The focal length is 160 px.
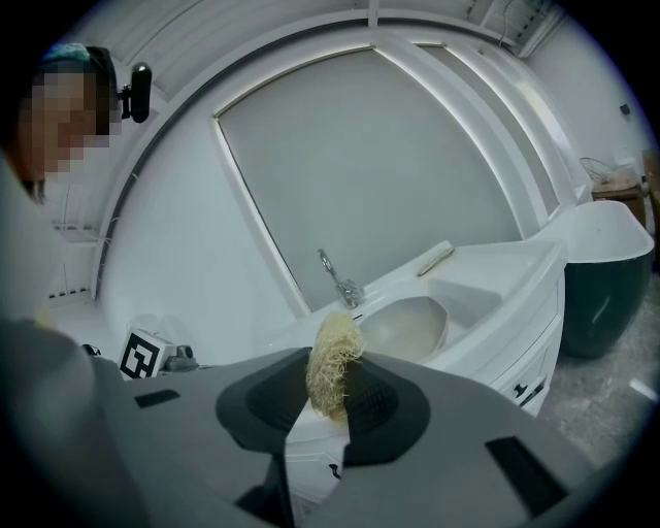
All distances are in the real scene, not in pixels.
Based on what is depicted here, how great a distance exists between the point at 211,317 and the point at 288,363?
95.7 cm

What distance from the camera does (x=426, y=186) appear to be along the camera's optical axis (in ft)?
2.411

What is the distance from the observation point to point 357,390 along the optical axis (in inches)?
2.93

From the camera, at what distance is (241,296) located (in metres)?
0.711

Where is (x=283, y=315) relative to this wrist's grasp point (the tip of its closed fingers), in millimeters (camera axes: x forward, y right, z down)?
(578, -200, 165)

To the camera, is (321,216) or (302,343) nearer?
(302,343)

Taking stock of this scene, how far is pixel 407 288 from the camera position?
20.80 inches

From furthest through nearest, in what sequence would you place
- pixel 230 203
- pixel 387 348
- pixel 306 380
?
pixel 230 203 > pixel 387 348 > pixel 306 380

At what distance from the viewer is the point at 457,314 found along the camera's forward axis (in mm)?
307

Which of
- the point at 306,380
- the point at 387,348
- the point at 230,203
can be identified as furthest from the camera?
the point at 230,203

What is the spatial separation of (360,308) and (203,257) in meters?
0.866

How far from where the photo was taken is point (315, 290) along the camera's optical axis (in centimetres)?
82.5

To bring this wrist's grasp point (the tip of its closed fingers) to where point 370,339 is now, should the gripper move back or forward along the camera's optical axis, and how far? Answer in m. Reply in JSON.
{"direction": "forward", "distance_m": 0.383}

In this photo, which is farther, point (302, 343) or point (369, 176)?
point (369, 176)

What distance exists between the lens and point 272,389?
0.060 m

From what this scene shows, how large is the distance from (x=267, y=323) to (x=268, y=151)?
101.4 cm

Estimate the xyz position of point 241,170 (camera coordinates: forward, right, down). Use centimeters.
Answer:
(84.1, -56.0, -62.8)

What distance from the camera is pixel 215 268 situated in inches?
28.82

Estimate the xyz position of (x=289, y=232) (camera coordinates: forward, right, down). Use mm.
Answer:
(826, -213, -191)

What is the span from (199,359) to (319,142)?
62.23 inches

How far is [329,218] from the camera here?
80.0cm

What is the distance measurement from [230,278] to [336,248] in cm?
57.0

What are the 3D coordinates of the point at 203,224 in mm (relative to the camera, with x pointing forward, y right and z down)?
(742, -716, -249)

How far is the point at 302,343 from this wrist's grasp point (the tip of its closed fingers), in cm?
49.9

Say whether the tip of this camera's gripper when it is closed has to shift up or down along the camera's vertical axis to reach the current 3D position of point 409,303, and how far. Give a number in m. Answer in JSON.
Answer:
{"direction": "down", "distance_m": 0.066}

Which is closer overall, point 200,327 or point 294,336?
point 294,336

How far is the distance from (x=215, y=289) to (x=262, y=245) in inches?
14.41
